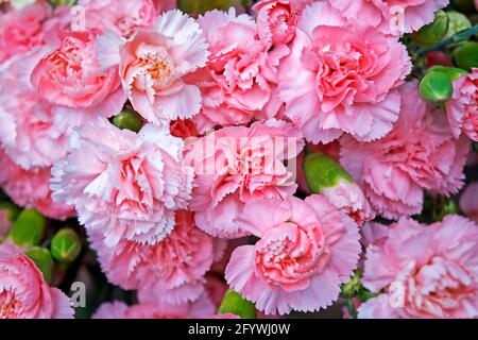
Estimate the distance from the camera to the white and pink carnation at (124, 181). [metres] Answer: 0.394
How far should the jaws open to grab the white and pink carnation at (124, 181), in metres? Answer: 0.050
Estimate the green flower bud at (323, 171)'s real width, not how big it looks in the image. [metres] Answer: 0.015
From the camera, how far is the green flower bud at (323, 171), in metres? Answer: 0.418
